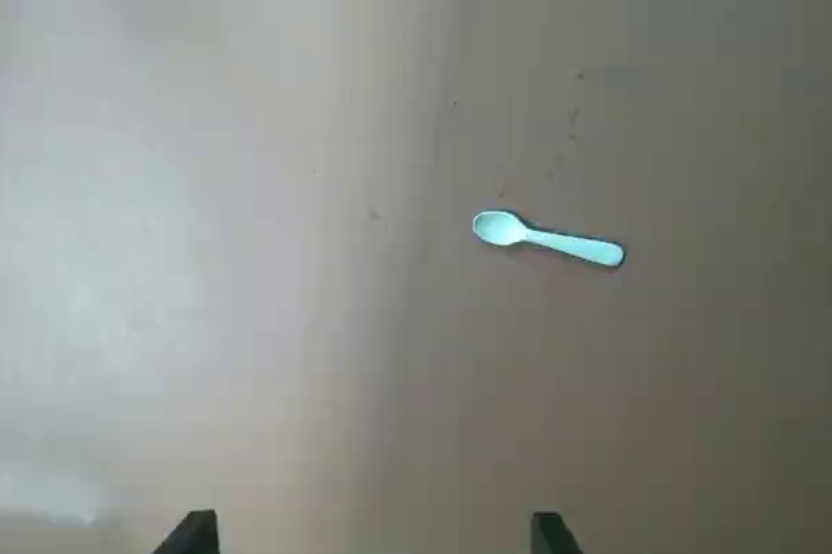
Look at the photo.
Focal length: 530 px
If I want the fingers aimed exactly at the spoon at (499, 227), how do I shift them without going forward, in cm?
10.1 to the right, then 11.6 up
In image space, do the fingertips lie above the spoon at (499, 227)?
no
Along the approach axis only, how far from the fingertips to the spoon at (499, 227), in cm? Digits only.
40.9
